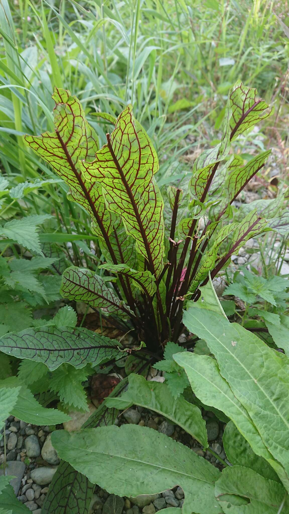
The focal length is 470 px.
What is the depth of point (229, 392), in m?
0.517
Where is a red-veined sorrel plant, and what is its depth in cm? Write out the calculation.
Position in the image: (140, 213)
Endpoints: (129, 106), (164, 343)
Span in the image = √((164 − 129)² + (343 − 106)²) = 240 px
True span ≈ 28.9 cm
Distance from the camera = focal length × true span / span in the image = 470 × 28.9 / 240 = 56.6 cm
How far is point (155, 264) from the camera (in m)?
0.575
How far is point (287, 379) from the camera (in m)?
0.523
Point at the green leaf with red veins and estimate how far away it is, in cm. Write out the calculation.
Position in the image: (131, 186)
Endpoints: (119, 115), (156, 275)
Span in the image = √((156 − 119)² + (275 − 115)²) = 164 px
True span ≈ 17.4 cm
Distance from the camera = focal length × true span / span in the image = 470 × 17.4 / 164 = 49.9 cm
